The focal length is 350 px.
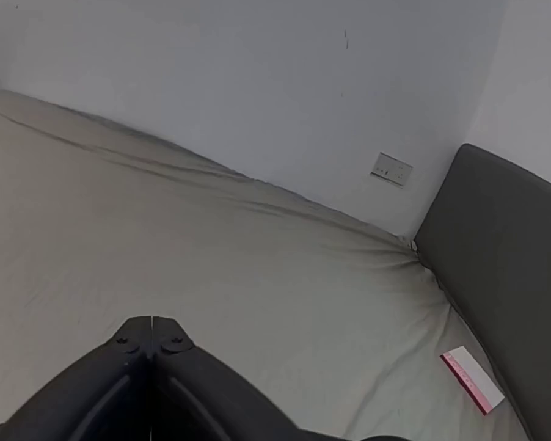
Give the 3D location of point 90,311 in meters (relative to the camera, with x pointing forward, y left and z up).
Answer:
(0.468, 0.272, -0.149)

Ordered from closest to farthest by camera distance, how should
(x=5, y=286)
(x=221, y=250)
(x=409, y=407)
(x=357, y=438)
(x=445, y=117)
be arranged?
(x=5, y=286) < (x=357, y=438) < (x=409, y=407) < (x=221, y=250) < (x=445, y=117)

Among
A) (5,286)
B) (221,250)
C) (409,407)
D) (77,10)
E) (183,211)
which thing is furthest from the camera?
(77,10)

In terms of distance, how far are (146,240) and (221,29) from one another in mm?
874

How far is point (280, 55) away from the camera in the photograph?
1210 millimetres

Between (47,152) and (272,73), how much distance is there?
0.85 metres

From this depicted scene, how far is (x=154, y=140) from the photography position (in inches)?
49.52

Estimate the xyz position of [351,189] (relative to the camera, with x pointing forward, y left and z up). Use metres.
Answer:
(1.463, -0.323, 0.121)

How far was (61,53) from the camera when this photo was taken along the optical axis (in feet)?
3.58

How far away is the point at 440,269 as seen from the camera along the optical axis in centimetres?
129.9

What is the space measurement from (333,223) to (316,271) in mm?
417

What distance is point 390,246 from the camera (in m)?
1.39

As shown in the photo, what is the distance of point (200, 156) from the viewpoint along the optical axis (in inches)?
52.62

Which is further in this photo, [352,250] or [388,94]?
[388,94]

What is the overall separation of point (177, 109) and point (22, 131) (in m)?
0.60

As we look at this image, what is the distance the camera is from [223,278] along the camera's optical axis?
720mm

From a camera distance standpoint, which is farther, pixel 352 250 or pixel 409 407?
pixel 352 250

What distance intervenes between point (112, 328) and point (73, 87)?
114.3 centimetres

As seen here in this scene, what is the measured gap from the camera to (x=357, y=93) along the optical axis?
130.1 cm

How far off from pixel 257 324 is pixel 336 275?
0.38 meters

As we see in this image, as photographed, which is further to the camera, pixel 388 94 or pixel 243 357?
pixel 388 94

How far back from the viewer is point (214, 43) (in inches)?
45.75

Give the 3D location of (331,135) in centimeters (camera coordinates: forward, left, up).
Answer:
(136.1, -23.1, 32.4)
